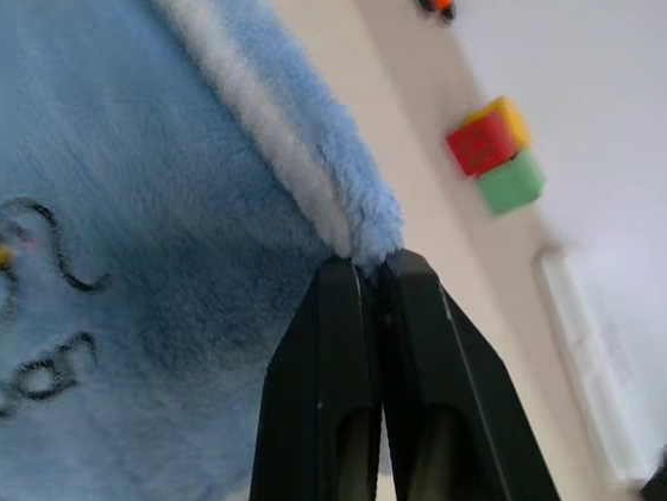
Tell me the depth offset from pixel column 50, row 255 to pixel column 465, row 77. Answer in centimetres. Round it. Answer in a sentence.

The additional distance from the camera to pixel column 465, row 77, beyond pixel column 50, row 255, is 39 centimeters.

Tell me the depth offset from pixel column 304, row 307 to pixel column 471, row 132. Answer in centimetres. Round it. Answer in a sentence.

The additional distance from the camera to pixel column 471, row 132, beyond pixel column 304, row 307, is 30 centimeters.

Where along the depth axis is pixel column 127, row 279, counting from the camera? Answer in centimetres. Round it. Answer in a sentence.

The z-distance from the camera to pixel column 127, row 279 is 10 centimeters.

